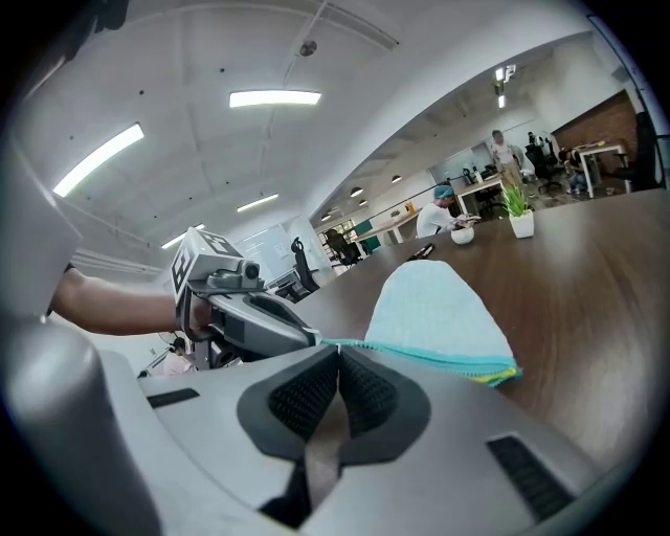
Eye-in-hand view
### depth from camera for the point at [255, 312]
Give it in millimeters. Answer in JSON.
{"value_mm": 130}

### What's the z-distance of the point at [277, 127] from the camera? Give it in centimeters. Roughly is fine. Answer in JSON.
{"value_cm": 247}

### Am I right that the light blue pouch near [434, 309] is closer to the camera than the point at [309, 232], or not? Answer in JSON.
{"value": true}

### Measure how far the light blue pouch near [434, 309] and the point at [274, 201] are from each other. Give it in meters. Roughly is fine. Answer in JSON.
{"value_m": 6.02}

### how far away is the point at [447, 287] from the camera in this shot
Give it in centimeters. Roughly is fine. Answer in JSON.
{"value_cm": 19}

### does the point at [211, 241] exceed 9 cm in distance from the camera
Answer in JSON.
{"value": true}

